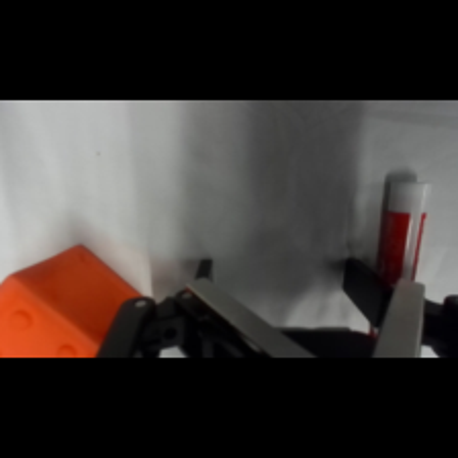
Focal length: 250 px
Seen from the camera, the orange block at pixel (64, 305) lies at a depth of 0.112 m.
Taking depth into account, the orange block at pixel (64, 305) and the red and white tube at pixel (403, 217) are 0.181 m apart.
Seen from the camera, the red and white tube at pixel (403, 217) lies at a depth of 0.141 m.
